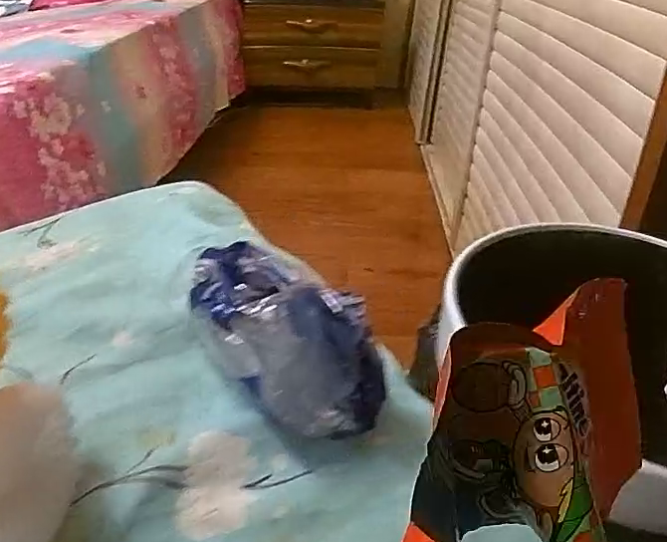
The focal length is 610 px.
Operator: So how far away from us is the orange snack wrapper near [527, 435] in this picture? Answer in a sentence.
Robot: It's about 11.6 cm away.
Operator: How far off is point [155, 401] from whoever took this picture? Tell me briefly.
Robot: Roughly 24.4 cm.
Operator: Camera-to-point [104, 28] range? Answer in a sentence.
Robot: I'd say 118.2 cm.
Operator: Say the depth of point [538, 272]. Answer in a sentence.
Robot: It's roughly 32.0 cm from the lens.
Operator: At what distance from the camera does point [342, 108] appear? Tell me briefly.
Robot: About 225.0 cm from the camera.
Operator: Which one's further back, point [204, 340] or point [575, 332]? Tell me briefly.
Robot: Point [204, 340], I'd say.
Operator: Less than 100 cm between the lens and point [288, 147]?
Robot: No
Operator: Work out how far point [155, 401] is from the orange snack wrapper near [527, 435]. Tell me briefly.
Robot: roughly 17.0 cm
